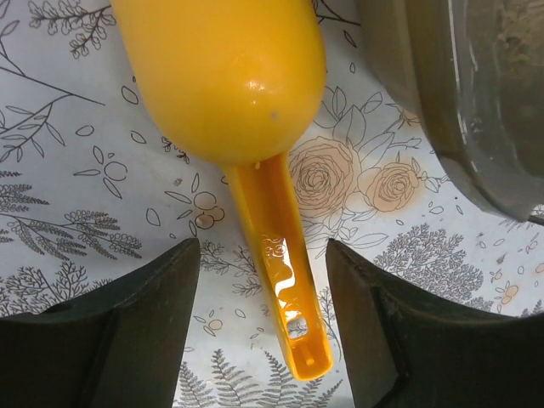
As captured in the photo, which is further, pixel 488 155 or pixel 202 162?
pixel 202 162

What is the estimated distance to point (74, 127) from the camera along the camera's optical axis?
0.118 m

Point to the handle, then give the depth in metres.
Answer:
(285,297), 0.157 metres

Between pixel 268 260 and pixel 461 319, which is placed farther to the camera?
pixel 268 260

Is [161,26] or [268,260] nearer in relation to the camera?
[161,26]

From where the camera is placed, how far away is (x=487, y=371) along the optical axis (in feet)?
0.153

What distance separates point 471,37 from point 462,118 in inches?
0.66

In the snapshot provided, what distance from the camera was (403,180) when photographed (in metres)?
0.163

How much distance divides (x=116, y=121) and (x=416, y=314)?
4.47 inches

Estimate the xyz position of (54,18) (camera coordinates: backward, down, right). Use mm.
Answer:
(-103, -59, -66)

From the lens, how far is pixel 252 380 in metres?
0.202

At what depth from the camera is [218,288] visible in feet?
0.541

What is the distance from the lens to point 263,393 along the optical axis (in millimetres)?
210

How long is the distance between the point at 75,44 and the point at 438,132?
0.371 ft

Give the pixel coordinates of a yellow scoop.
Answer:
(230, 76)

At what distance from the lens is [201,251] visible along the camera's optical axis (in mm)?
153

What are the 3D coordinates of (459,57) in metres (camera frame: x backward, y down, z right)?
(-0.065, -0.030, 0.039)

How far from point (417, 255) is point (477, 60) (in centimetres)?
14.4

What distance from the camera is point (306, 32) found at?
9.2 centimetres
